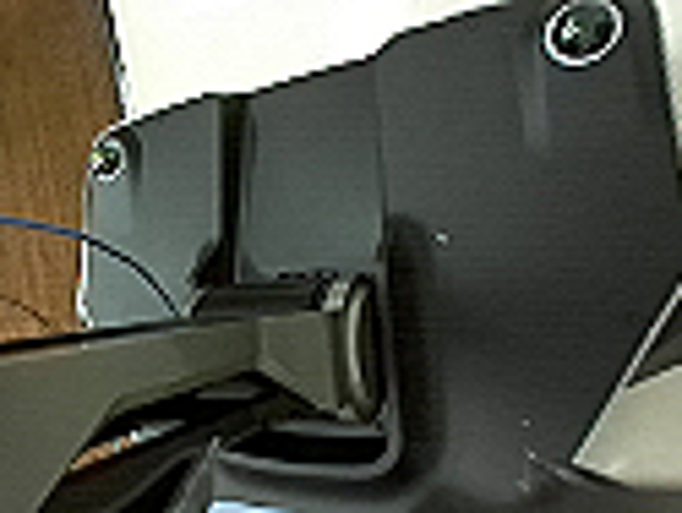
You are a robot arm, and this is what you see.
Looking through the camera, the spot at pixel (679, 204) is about 0.372 m away.
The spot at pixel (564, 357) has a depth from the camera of 0.386 m.
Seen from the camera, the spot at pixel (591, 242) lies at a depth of 0.392 m.
